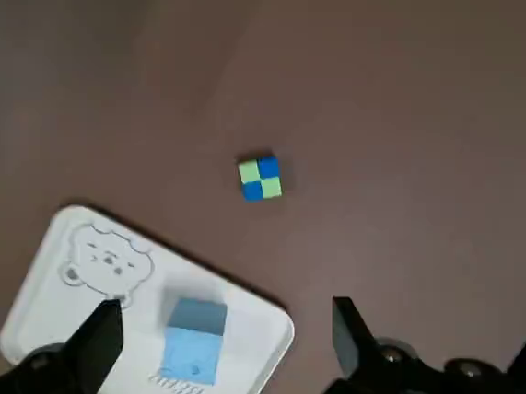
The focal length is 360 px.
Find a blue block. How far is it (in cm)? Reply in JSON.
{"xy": [194, 332], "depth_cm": 37.5}
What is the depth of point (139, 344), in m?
0.438
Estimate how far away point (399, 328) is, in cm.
42.5
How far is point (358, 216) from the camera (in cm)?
40.4
